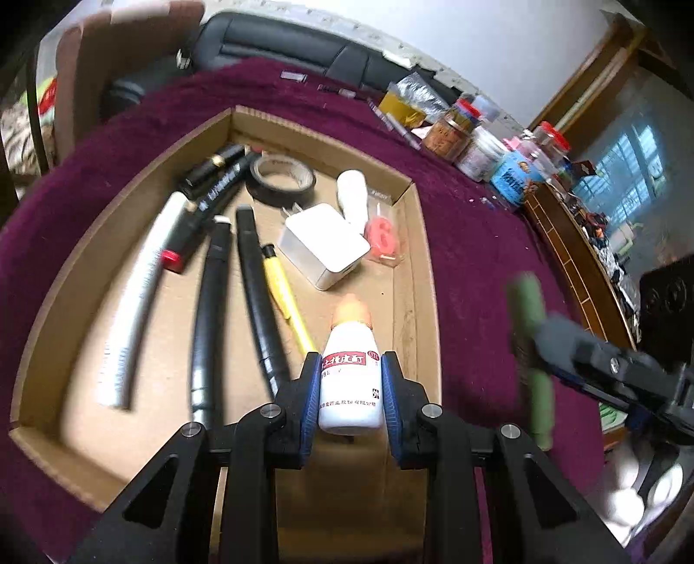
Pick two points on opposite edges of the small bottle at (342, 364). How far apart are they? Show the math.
True size ≈ 2.4 cm
Opposite edges: (322, 364), (380, 364)
Apparent size = 380 − 322 = 58 px
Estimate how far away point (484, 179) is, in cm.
50.2
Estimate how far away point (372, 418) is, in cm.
9.3
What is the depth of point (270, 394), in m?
0.119
